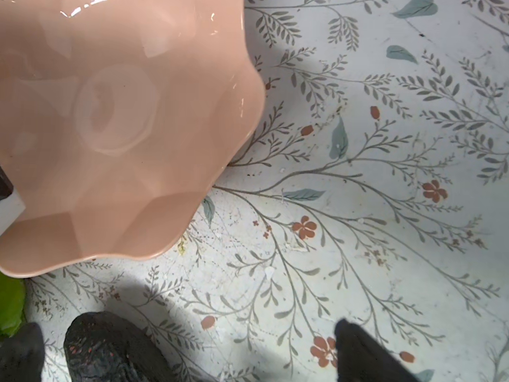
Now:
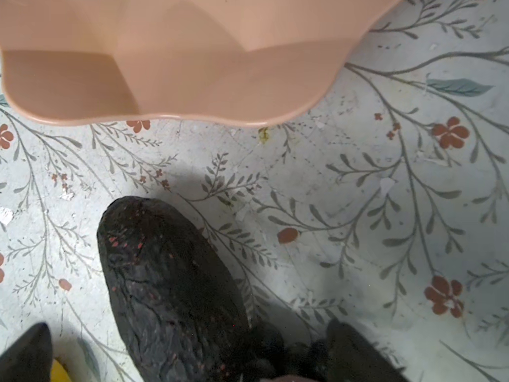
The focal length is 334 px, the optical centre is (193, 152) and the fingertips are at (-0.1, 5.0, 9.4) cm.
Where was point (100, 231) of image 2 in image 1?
[65, 343]
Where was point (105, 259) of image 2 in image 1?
[68, 364]
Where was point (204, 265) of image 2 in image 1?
[135, 357]
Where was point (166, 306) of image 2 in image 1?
out of view
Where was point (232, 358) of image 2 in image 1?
out of view
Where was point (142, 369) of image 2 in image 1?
out of view
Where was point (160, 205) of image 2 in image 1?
[106, 316]
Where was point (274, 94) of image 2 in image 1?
[160, 233]
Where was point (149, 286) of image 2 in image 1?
[97, 379]
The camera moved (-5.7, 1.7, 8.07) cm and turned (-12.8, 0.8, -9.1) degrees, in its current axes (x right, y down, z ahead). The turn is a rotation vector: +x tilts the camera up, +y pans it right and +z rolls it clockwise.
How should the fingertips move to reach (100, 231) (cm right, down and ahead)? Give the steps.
Match in image 1: (65, 343)
Lens distortion: small
Without the rotation = (65, 343) rotated by (12.8, -0.8, 9.1) degrees = (50, 235)
Parallax in x = 50 - 100 = -50 px
Pixels from centre = 50 - 193 = -143 px
Depth = (focal length × move right - pixels from centre × move ahead) / parallax = (334 × (-5.7) - (-143) × 8.07) / (-50) = (-1903.8 - (-1154.01)) / (-50) = -749.79 / (-50) = 15.0 cm
Right of the camera ≈ -4.2 cm
Down from the camera ≈ 3.3 cm
Offset = (right, down, depth) - fingertips = (-4.2, 3.3, 15.0) - (-0.1, 5.0, 9.4) = (-4.1, -1.7, 5.6) cm
Between the fingers? no
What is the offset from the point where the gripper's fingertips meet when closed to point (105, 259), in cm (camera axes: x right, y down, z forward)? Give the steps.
Match in image 1: (68, 364)
Lens distortion: small
Without the rotation = (68, 364) rotated by (12.8, -0.8, 9.1) degrees = (52, 252)
Parallax in x = 52 - 105 = -53 px
Pixels from centre = 52 - 193 = -141 px
Depth = (focal length × move right - pixels from centre × move ahead) / parallax = (334 × (-5.7) - (-141) × 8.07) / (-53) = (-1903.8 - (-1137.87)) / (-53) = -765.93 / (-53) = 14.5 cm
Right of the camera ≈ -3.9 cm
Down from the camera ≈ 4.4 cm
Offset = (right, down, depth) - fingertips = (-3.9, 4.4, 14.5) - (-0.1, 5.0, 9.4) = (-3.8, -0.6, 5.1) cm
Between the fingers? no
